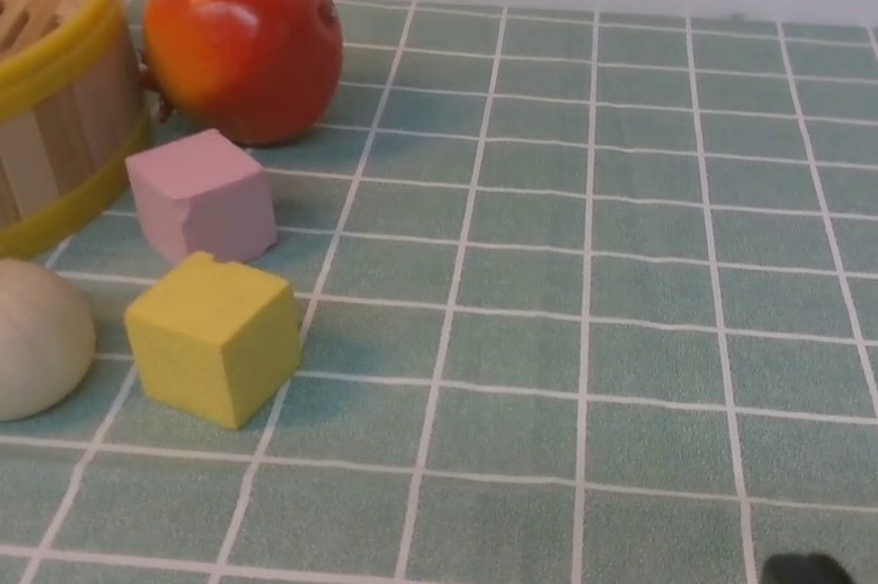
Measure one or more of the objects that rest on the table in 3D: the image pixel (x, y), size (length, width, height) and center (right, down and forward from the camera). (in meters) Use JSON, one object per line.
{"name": "yellow cube", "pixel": [211, 340], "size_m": [0.037, 0.036, 0.035], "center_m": [-0.067, 0.018, 0.314]}

